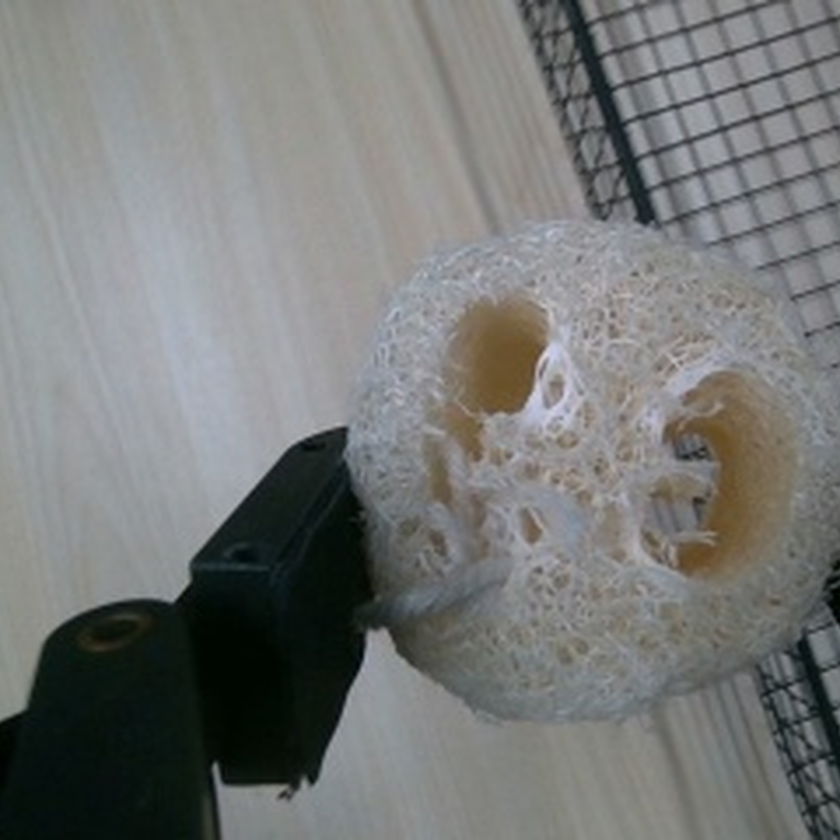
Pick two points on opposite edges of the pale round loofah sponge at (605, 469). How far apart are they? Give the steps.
Actual span ≈ 4.9 cm
Edges: (578, 221), (632, 712)
Span in pixels = √((632 − 578)² + (712 − 221)²) = 494 px
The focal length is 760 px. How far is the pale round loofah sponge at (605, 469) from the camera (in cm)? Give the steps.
Depth = focal length × actual span ÷ span in pixels = 760 × 4.9 ÷ 494 = 7.5 cm
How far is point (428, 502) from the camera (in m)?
0.075
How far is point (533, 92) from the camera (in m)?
0.266
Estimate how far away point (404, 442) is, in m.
0.075
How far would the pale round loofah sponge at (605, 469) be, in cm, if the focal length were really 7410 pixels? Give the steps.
Depth = focal length × actual span ÷ span in pixels = 7410 × 4.9 ÷ 494 = 73.5 cm
